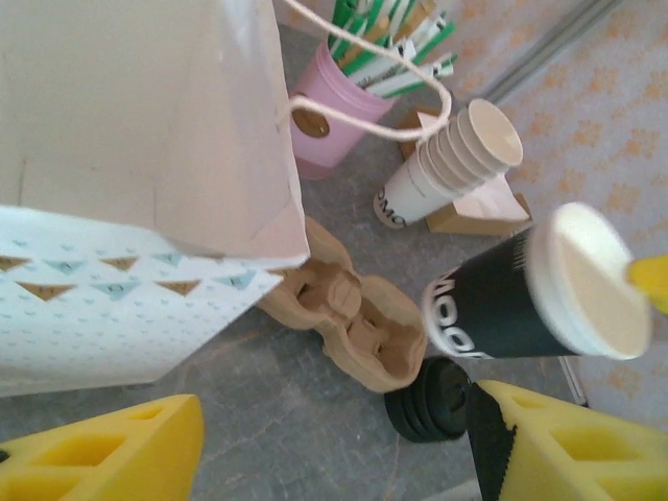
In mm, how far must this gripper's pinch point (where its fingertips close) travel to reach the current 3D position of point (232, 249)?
68

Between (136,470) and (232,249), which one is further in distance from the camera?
(232,249)

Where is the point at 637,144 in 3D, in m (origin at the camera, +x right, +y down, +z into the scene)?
(0.528, -0.183, 0.696)

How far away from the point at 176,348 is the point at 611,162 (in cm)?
79.7

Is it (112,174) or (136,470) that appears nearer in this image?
(136,470)

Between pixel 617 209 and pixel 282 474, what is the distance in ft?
2.31

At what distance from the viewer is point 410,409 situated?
430 mm

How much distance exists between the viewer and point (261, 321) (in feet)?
1.39

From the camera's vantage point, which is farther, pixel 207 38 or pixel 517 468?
pixel 207 38

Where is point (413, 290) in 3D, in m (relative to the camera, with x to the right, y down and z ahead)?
(0.116, 0.054, 0.563)

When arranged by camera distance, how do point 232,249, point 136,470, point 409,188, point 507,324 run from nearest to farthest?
point 136,470 → point 232,249 → point 507,324 → point 409,188

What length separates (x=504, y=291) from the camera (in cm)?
22.6

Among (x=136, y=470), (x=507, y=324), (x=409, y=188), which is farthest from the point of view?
(x=409, y=188)

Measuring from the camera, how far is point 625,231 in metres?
0.70

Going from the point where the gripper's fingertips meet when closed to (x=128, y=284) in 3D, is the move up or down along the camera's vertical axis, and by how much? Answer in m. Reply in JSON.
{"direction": "up", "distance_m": 0.023}

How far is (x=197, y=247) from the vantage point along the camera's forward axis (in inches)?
5.25

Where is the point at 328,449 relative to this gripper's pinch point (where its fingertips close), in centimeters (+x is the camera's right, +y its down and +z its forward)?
(-0.2, 16.1, 31.0)

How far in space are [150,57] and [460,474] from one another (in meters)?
0.52

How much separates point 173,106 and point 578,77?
0.78 metres

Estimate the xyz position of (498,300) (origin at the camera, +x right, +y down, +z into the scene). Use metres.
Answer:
(0.095, 0.027, 0.229)

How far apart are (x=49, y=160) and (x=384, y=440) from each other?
0.43 meters

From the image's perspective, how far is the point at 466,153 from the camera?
454 mm

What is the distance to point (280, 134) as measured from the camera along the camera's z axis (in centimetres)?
17.1

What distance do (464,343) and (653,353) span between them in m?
0.60

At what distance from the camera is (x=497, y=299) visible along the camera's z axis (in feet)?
0.76

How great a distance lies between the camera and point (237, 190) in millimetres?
216

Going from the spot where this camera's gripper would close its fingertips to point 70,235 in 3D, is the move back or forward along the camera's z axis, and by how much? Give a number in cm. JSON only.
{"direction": "forward", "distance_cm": 2.2}
